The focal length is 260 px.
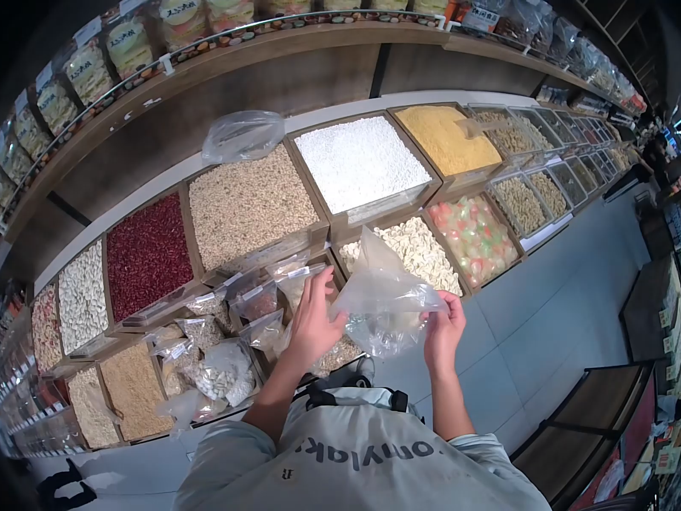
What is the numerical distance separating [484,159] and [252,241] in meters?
0.759

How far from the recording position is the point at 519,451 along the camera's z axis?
3.995 feet

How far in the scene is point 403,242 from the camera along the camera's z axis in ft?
2.471

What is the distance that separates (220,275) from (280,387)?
348 mm

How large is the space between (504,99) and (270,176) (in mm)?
1313

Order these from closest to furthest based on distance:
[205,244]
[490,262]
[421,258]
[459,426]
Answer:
1. [459,426]
2. [205,244]
3. [421,258]
4. [490,262]

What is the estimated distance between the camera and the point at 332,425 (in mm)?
373

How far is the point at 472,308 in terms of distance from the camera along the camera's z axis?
153.9 cm

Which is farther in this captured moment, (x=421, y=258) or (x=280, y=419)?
(x=421, y=258)

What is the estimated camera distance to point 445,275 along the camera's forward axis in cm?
76.0

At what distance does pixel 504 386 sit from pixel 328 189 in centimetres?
183.4

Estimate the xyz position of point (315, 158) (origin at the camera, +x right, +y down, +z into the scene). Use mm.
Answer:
(-73, -272, 697)

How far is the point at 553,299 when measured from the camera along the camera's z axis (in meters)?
1.798

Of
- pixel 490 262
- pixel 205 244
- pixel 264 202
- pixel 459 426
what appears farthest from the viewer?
pixel 490 262

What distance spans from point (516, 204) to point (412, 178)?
631mm

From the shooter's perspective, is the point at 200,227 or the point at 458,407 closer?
the point at 458,407

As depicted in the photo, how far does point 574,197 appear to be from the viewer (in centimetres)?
106.8

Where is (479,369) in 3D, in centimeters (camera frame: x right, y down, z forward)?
(91.6, 75.3, 143.5)

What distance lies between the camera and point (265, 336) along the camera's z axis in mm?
664

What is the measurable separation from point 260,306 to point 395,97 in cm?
89.1

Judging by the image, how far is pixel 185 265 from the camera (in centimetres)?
58.8

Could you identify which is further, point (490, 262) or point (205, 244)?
point (490, 262)

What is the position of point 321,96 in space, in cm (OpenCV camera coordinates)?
(-7.8, -55.4, 78.4)
